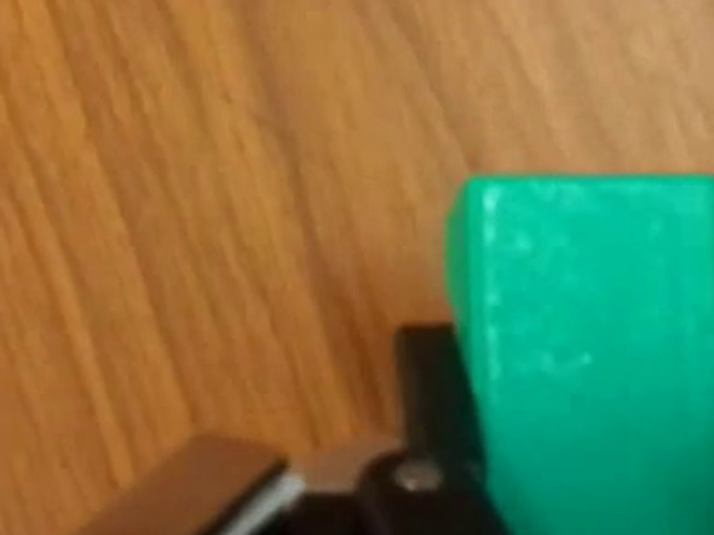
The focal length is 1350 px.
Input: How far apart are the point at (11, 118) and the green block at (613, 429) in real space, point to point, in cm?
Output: 14.0 centimetres
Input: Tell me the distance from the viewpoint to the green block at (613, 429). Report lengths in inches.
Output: 5.9 inches
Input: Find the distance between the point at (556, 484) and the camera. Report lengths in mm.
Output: 150 millimetres
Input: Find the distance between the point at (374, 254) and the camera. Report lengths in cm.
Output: 24.2 centimetres
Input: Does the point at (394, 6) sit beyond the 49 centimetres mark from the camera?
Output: No
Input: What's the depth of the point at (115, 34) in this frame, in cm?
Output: 24.5 centimetres
